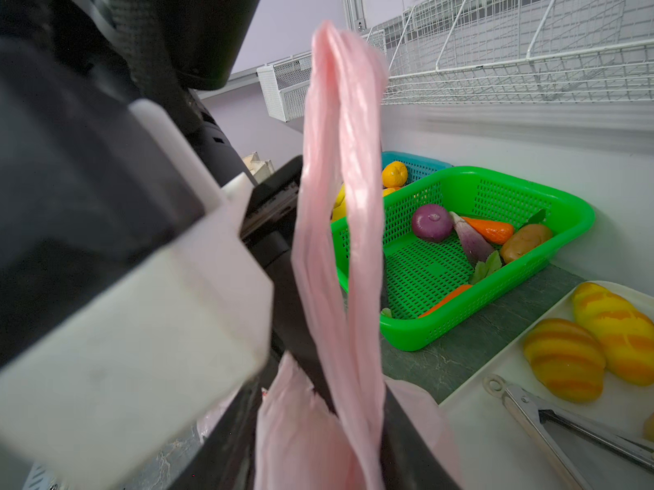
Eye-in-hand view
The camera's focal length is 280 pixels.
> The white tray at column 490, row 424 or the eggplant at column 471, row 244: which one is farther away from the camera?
eggplant
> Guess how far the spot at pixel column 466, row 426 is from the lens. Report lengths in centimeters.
31.1
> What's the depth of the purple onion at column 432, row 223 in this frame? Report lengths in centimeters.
53.0
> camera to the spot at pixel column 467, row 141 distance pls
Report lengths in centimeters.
57.2
